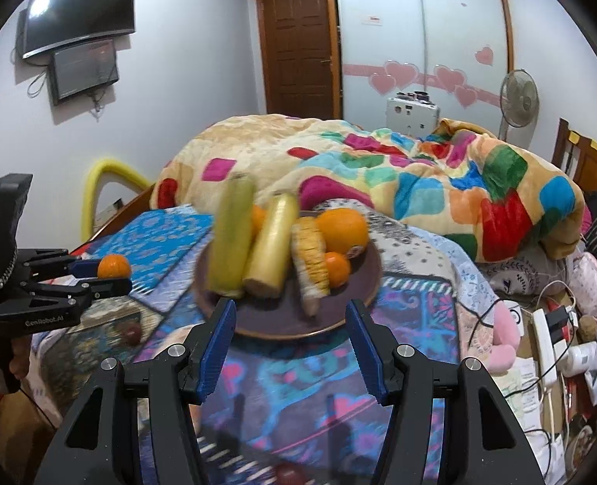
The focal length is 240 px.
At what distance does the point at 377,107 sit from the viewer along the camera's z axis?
1682mm

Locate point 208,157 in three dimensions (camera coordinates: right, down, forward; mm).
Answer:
(-267, -257, 657)

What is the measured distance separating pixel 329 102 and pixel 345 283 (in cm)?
257.9

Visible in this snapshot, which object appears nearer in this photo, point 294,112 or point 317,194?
point 317,194

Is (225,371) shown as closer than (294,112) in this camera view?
Yes

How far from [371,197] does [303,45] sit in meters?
2.477

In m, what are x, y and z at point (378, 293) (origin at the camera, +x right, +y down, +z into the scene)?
(0.080, 0.051, 0.228)

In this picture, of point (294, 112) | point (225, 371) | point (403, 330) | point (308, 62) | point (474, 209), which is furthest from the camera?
point (294, 112)

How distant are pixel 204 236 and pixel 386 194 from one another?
36.7cm

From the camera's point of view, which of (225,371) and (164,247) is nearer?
(225,371)

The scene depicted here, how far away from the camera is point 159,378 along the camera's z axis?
56mm

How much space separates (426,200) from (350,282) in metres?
0.348

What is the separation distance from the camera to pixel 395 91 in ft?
5.077

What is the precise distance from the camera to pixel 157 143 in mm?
1314

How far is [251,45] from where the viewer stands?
2030 millimetres

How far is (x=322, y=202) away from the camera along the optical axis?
44.9 centimetres

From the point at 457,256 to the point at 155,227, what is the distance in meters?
0.557

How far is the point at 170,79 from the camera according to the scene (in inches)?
48.47

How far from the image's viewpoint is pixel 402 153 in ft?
2.603

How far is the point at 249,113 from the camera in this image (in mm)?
2396

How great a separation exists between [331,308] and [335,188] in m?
0.294

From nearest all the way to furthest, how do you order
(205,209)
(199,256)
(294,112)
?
1. (199,256)
2. (205,209)
3. (294,112)

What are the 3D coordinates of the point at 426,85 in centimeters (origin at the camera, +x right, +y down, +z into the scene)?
(102.1, -124.2, 141.0)
